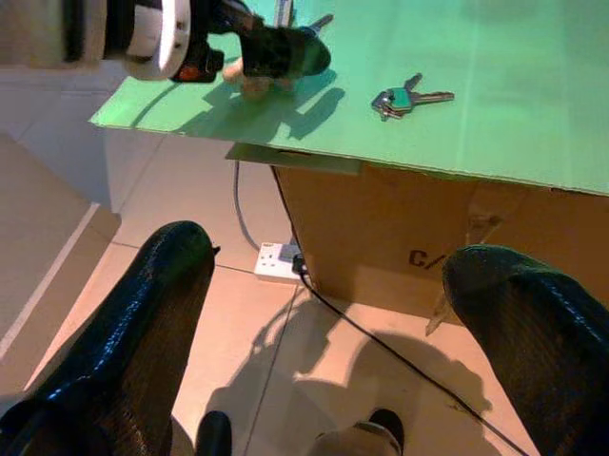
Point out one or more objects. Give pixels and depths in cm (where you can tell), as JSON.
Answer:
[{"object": "cardboard box", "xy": [448, 237]}, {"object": "power strip", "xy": [279, 260], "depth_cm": 85.6}]

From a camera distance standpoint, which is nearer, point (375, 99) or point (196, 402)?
point (375, 99)

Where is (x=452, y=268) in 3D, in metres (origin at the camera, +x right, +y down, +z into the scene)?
(0.037, 0.011, 0.097)

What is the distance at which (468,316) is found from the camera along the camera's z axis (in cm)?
9.3

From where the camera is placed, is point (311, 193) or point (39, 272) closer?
point (311, 193)

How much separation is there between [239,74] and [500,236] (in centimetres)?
34.4

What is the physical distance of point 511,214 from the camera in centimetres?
40.4

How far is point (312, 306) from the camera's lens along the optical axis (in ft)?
2.662

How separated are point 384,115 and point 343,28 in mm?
123

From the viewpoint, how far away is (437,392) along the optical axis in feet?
2.265

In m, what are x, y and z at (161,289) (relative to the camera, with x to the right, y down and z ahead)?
(-0.026, 0.012, 0.072)

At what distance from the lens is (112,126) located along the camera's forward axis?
0.330 meters

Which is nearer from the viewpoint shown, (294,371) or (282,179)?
(282,179)

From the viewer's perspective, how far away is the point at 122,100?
1.136ft

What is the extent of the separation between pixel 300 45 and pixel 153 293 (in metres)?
0.235

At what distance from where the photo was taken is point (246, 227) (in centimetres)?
93.2

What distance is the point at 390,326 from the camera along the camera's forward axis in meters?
0.765
